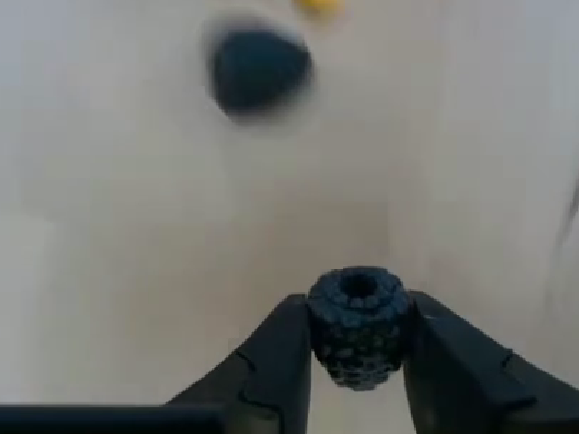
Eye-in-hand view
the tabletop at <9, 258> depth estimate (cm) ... 12.9
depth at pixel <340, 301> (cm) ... 9.3
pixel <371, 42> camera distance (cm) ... 13.0
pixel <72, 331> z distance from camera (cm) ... 13.0
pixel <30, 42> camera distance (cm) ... 12.8
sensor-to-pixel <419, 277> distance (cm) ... 13.2
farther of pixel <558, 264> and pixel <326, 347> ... pixel <558, 264>
